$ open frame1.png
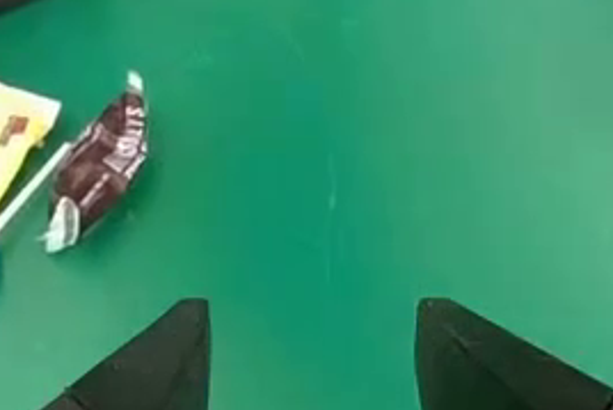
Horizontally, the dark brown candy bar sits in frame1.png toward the left.
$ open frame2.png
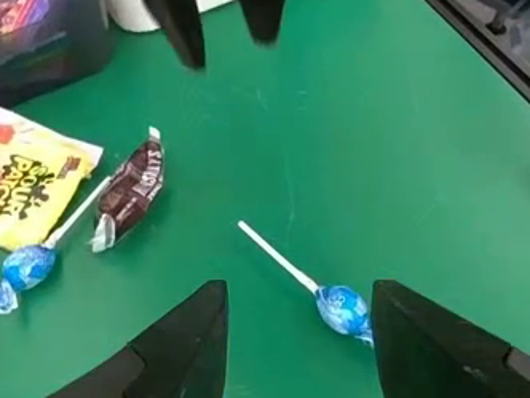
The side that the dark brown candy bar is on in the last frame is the left.
